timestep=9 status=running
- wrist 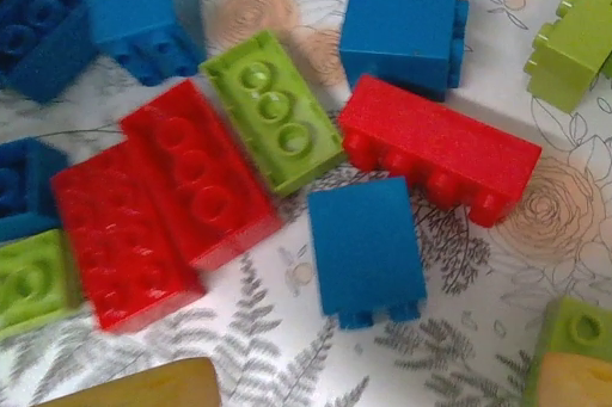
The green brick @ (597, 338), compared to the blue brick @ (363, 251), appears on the right side in the image.
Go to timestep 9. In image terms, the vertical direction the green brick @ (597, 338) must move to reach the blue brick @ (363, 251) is up.
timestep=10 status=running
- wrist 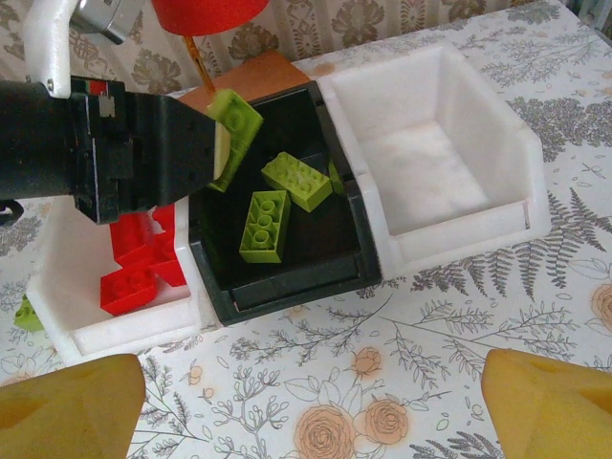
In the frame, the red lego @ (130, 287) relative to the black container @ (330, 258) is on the left.
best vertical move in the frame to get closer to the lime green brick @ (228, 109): up
